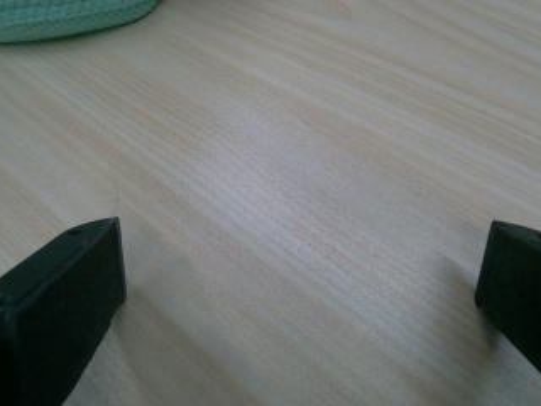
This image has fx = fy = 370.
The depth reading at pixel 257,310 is 9.7 cm.
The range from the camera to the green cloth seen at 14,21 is 13.5 cm.
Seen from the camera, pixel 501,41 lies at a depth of 14.3 cm.
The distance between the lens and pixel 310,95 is 13.1 cm.
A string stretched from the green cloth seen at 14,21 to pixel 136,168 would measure 8.0 cm.
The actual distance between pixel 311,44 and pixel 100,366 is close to 12.9 cm.
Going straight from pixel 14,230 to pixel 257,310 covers 7.6 cm.
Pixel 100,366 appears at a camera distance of 9.0 cm.
